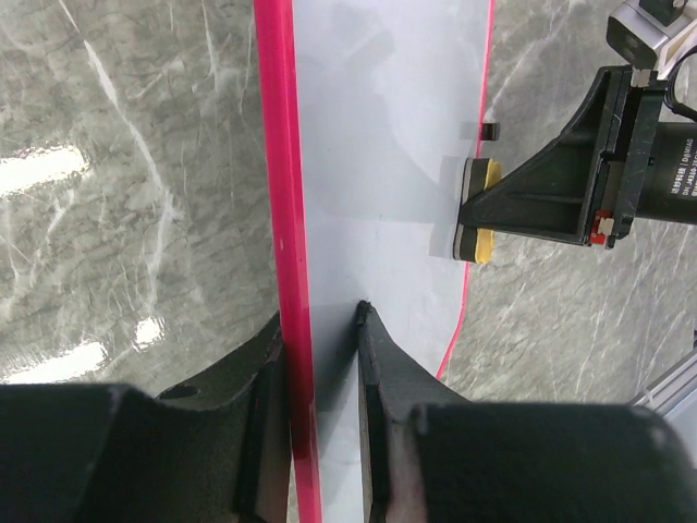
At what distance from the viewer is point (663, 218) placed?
24.6 cm

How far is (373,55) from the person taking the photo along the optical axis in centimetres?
13.0

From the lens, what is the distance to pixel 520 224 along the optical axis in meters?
0.273

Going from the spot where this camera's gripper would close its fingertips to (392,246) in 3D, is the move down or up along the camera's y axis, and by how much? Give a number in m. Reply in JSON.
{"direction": "up", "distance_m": 0.025}

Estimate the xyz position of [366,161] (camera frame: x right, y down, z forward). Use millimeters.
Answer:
(6, -33, 138)

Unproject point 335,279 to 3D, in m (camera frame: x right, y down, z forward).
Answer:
(-0.003, 0.005, 0.128)

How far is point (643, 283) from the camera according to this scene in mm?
538

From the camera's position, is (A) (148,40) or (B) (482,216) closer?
(A) (148,40)

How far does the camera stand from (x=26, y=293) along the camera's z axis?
0.763 feet

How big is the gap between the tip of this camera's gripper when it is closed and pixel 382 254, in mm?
34

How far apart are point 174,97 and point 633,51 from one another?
28.3cm

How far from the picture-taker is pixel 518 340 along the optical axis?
1.454ft

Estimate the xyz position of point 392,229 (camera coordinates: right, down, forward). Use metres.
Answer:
(0.019, -0.014, 0.173)

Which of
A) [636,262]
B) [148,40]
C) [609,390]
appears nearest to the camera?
[148,40]

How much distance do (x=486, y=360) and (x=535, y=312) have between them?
7.6 centimetres

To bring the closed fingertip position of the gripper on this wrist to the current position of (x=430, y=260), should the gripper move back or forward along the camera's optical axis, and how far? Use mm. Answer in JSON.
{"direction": "forward", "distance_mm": 95}

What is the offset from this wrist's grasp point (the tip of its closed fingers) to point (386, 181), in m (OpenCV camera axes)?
(0.020, -0.048, 0.008)

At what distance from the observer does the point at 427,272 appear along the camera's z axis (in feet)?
0.789

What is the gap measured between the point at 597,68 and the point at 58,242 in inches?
18.57

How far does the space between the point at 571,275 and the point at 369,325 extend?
1.362ft

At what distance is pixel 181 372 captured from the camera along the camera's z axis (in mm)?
284

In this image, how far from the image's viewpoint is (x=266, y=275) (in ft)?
0.972

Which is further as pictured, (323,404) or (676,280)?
(676,280)

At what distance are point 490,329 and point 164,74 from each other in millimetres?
348

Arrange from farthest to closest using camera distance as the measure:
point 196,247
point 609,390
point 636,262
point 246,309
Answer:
point 609,390, point 636,262, point 246,309, point 196,247

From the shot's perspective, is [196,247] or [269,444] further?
[196,247]

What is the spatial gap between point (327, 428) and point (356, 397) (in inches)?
0.97
